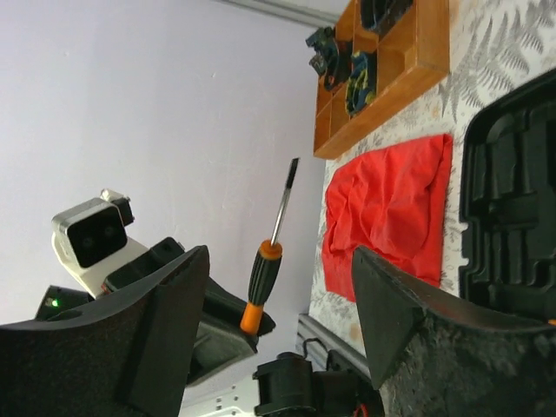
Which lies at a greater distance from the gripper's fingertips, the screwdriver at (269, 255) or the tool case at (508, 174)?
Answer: the tool case
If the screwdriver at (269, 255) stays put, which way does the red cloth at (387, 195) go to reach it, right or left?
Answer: left
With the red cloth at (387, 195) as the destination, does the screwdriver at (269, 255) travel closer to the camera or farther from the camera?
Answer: farther
